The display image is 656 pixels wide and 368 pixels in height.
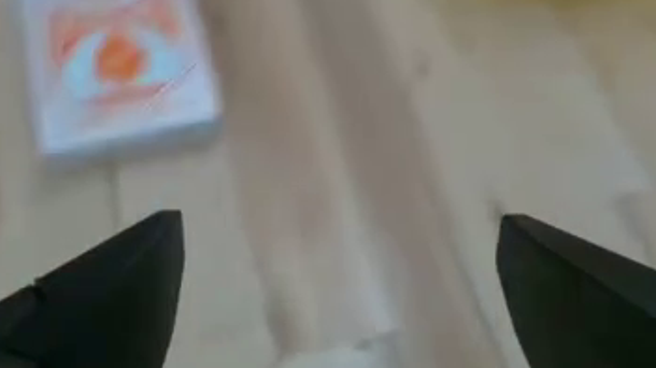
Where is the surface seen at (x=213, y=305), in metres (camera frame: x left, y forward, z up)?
(0.041, 0.218, -0.043)

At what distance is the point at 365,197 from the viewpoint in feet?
0.80

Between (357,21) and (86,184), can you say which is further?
(357,21)

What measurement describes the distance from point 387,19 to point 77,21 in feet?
0.45

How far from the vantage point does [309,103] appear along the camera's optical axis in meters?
0.25

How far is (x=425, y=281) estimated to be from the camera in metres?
0.24

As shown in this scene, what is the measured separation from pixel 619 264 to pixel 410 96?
0.604 ft

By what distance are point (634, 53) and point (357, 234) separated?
0.17m

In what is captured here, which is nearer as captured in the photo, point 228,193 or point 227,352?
point 227,352

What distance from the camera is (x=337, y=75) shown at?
0.26 metres

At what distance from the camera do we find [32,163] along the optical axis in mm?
222

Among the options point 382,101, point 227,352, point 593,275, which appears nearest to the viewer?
point 593,275

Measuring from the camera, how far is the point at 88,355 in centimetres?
6.9

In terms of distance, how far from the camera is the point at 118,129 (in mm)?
233

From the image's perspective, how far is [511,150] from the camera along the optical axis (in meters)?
0.27

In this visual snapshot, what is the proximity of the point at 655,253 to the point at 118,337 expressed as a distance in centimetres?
24.3

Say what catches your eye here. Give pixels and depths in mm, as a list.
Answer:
- pack (114,47): 244 mm

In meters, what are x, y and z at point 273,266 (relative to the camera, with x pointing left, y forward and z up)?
(0.020, 0.227, -0.030)
